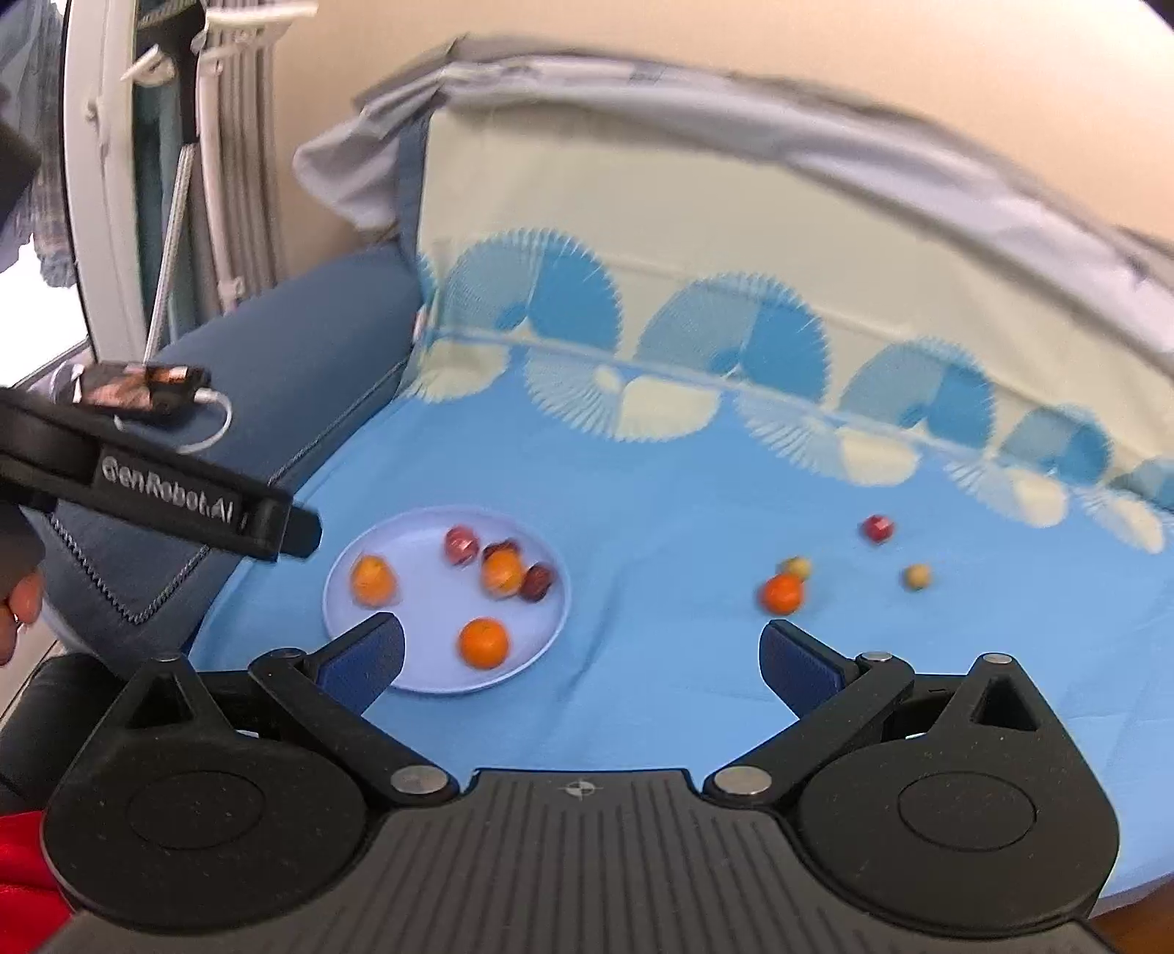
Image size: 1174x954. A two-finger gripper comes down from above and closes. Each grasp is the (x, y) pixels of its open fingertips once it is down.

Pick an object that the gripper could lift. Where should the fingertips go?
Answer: [[447, 652], [523, 649]]

